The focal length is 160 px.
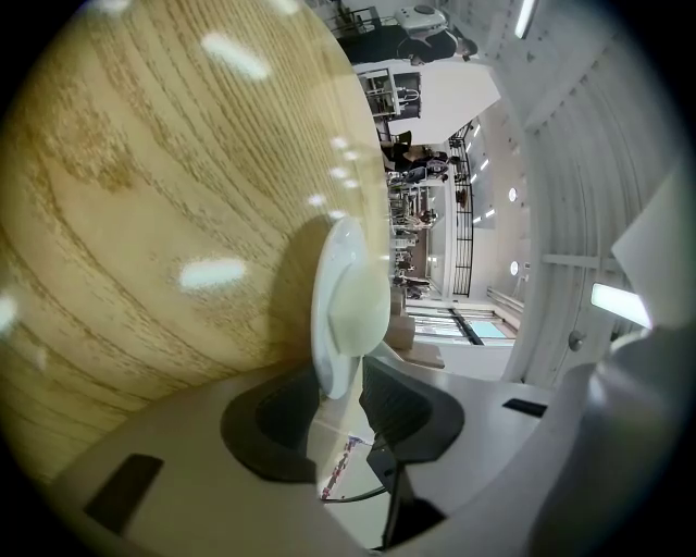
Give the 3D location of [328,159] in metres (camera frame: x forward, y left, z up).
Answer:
(0.110, 0.011, 0.093)

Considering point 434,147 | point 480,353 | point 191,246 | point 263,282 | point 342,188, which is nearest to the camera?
point 191,246

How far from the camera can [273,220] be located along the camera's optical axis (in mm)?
68

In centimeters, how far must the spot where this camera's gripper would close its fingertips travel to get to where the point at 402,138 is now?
358.9

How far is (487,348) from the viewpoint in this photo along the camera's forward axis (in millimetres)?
2380

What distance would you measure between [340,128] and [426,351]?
2906 millimetres

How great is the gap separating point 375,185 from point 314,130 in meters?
0.196

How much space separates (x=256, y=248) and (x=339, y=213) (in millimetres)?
96

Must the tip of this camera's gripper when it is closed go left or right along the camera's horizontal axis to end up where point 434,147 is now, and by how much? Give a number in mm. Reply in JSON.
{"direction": "right", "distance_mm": 3314}

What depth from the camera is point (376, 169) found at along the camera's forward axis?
0.259 m

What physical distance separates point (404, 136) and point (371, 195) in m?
3.401

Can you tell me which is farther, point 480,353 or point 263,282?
point 480,353

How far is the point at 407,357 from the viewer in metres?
2.240

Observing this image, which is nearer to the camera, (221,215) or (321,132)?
(221,215)

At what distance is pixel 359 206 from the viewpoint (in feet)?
0.610

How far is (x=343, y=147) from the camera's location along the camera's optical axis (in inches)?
5.16

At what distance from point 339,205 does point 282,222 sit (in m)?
0.078

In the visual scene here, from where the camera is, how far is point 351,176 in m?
0.157

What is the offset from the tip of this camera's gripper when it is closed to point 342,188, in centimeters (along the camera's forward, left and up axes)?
(2.8, 0.9, 13.6)

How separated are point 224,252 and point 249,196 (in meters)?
0.026

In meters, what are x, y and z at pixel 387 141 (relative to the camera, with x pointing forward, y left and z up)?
(1.779, -0.590, 1.840)

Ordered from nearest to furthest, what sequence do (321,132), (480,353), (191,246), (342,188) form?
(191,246) → (321,132) → (342,188) → (480,353)

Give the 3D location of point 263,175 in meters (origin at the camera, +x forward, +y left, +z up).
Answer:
(0.061, 0.035, 0.046)

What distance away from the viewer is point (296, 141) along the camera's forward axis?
0.075 m

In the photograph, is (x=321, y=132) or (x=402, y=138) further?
(x=402, y=138)

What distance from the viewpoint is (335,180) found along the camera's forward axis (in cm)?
12.5

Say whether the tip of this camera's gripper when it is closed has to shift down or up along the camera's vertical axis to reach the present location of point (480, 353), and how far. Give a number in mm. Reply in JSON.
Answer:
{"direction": "down", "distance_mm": 1292}
